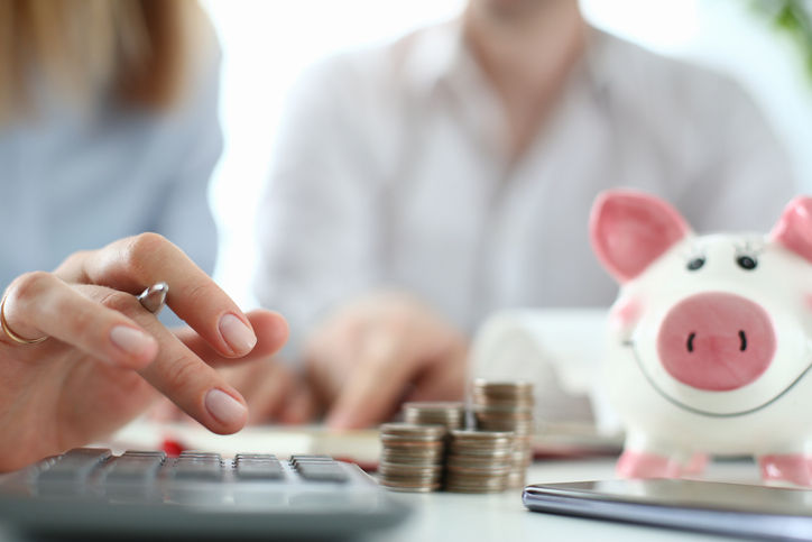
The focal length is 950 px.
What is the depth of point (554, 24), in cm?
91.2
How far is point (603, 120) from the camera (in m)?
0.939
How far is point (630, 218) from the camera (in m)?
0.377
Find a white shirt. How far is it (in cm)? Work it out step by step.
Pixel: (461, 193)
Edges: (264, 207), (775, 139)
Size in the image = √((775 - 264)² + (207 - 139)²) = 516 px
Real size ≈ 50.0 cm
Depth = focal length × real size / size in the image = 950 × 50.0 / 516 = 92.1 cm
